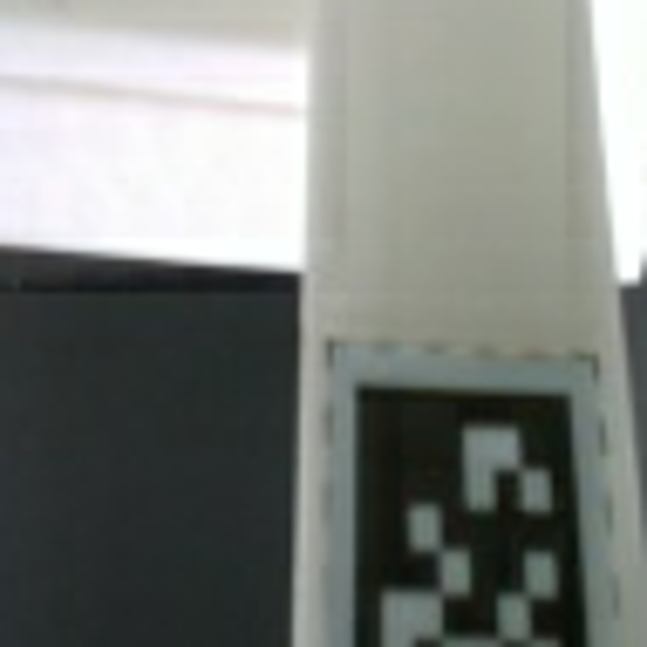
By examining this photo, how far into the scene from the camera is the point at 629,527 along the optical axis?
0.274 ft

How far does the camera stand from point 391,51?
0.327ft

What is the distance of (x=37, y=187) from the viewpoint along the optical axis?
7.37 inches

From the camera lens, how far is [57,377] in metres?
0.256

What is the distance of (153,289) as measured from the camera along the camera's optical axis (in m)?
0.242

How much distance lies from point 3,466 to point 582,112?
20.4 cm

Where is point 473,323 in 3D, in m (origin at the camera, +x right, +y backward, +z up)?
(0.013, -0.090, 0.000)

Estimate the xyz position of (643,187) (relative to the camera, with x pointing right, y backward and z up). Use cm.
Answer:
(5.5, -18.2, 1.3)

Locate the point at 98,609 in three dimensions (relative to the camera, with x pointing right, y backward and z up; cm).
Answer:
(-6.1, -29.5, -4.4)

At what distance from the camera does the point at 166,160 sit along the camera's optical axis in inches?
7.21

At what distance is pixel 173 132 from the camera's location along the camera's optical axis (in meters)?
0.181

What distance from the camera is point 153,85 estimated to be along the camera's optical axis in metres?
0.177

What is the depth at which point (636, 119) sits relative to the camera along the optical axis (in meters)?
0.176

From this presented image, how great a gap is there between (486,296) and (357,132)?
0.015 metres

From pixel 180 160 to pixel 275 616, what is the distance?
0.126 metres

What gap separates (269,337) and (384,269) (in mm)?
156
